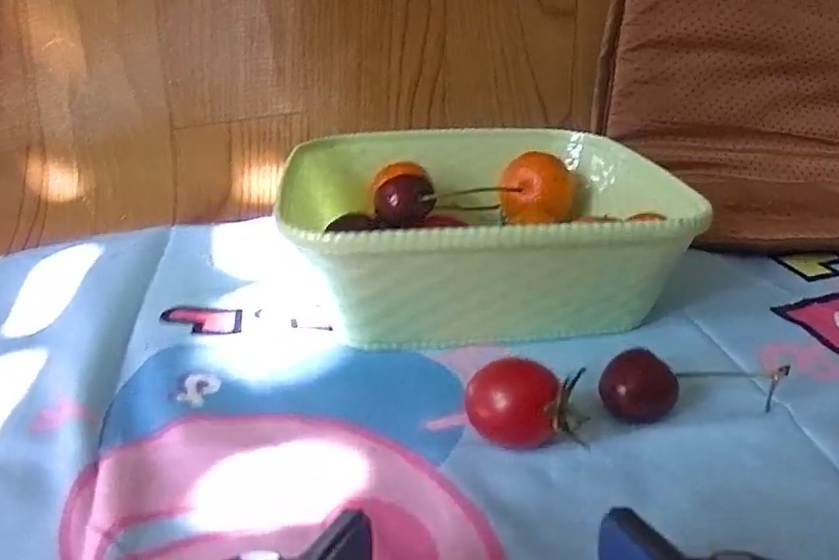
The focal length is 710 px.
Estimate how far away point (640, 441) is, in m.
0.231
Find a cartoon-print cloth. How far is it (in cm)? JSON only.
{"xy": [1, 430], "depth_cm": 21.6}
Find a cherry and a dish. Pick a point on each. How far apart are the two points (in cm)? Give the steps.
Cherry: pixel (637, 384), depth ≈ 23.3 cm
Dish: pixel (499, 266), depth ≈ 25.2 cm
Difference across the image ≈ 6.2 cm
Depth difference = 25.2 − 23.3 = 1.9 cm
Total distance = √(difference across the image² + depth difference²) = √(6.2² + 1.9²) = 6.5 cm
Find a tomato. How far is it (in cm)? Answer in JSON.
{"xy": [513, 401], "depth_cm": 21.5}
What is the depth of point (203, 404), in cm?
23.7
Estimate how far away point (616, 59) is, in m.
0.449
